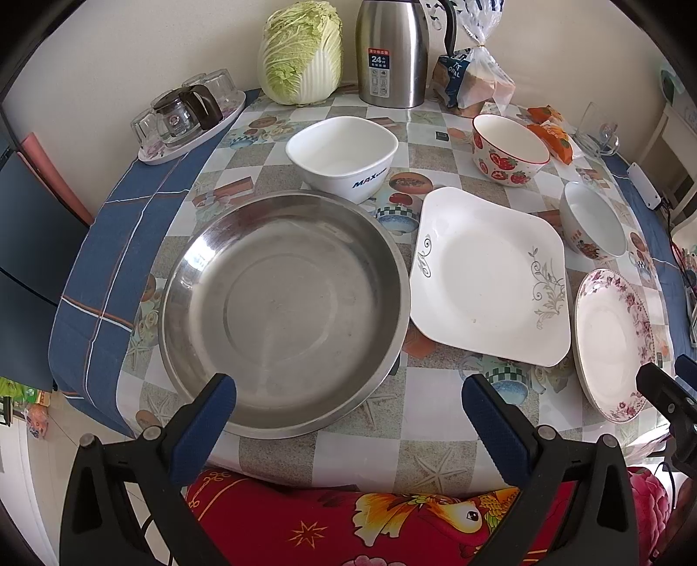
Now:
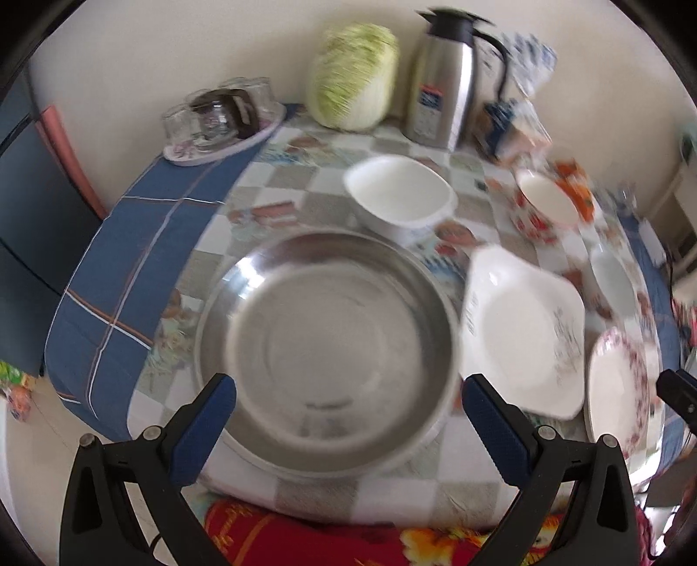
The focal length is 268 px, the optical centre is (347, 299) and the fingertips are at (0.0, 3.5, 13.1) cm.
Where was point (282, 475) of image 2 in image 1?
[243, 433]
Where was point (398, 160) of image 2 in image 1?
[341, 120]
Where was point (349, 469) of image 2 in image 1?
[306, 422]
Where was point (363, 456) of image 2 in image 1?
[319, 409]
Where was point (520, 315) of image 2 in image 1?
[486, 256]
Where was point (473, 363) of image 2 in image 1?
[429, 306]
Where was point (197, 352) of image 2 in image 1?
[162, 323]
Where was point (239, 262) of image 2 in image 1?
[197, 238]
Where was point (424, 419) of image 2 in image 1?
[376, 368]
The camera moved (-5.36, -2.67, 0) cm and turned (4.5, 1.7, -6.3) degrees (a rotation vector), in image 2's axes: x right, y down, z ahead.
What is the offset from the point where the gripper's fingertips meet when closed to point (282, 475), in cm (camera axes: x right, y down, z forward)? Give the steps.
In image 1: (243, 433)
Lens distortion: too large to triangulate
Estimated depth ≈ 16.5 cm
Right of the camera ≈ -4.9 cm
Down from the camera ≈ 13.2 cm
Offset = (right, down, depth) − fingertips = (-4.9, 13.2, 16.5) − (0.0, 3.5, 13.1) = (-4.9, 9.7, 3.4) cm
Is that point where the fingertips would close? no
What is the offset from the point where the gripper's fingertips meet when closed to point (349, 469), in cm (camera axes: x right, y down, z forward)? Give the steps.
In image 1: (306, 422)
Lens distortion: too large to triangulate
Estimated depth ≈ 17.2 cm
Right of the camera ≈ 0.2 cm
Down from the camera ≈ 12.8 cm
Offset = (right, down, depth) − fingertips = (0.2, 12.8, 17.2) − (0.0, 3.5, 13.1) = (0.2, 9.3, 4.1) cm
Is that point where the fingertips would close? no
